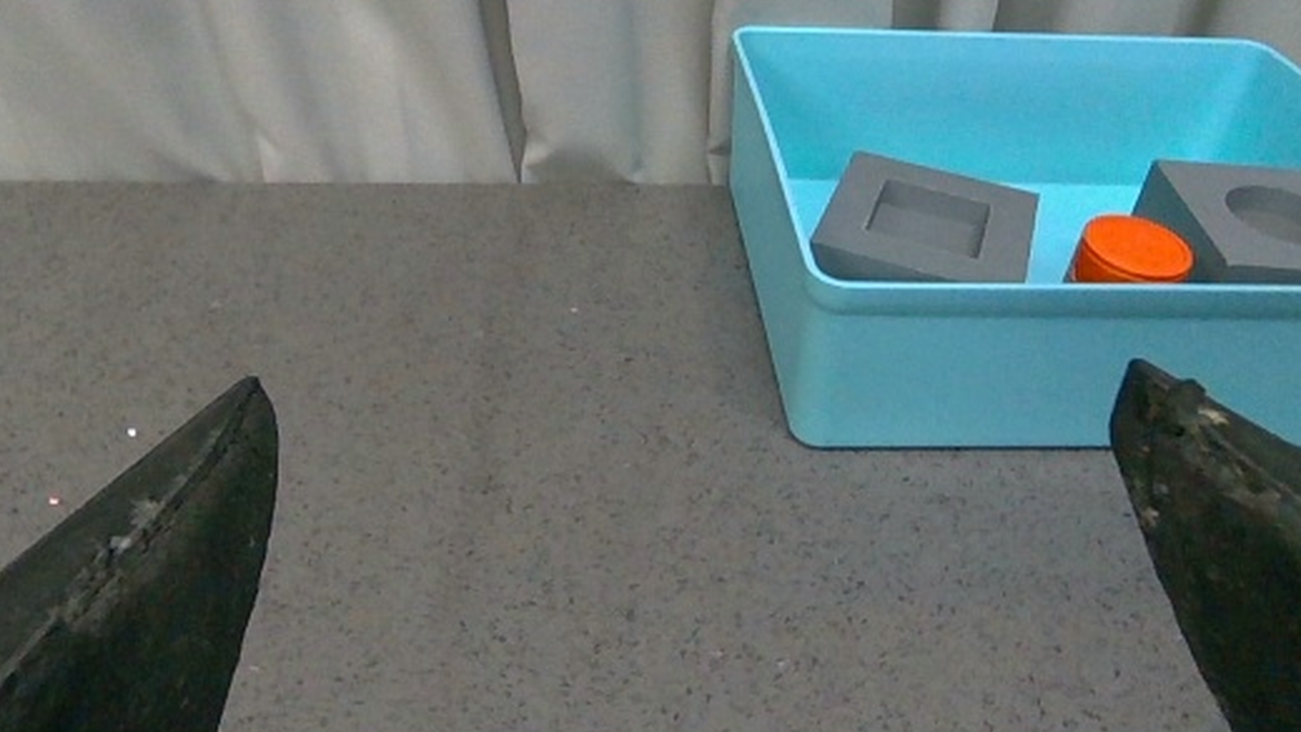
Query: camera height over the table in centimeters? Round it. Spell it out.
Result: Thirty-three centimetres.
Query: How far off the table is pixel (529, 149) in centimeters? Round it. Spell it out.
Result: Three centimetres.
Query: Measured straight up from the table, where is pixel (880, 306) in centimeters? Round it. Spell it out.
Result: Nine centimetres.
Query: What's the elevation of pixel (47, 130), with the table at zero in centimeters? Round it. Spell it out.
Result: Four centimetres.
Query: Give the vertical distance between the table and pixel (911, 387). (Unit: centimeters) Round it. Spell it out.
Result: Five centimetres.
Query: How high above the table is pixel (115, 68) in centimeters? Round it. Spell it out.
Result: Eight centimetres.
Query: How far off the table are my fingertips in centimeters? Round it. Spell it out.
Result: Twenty-six centimetres.
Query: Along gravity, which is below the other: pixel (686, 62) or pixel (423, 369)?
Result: Pixel (423, 369).
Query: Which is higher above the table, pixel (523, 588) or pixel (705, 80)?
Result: Pixel (705, 80).
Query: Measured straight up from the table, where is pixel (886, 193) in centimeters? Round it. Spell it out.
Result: Eight centimetres.
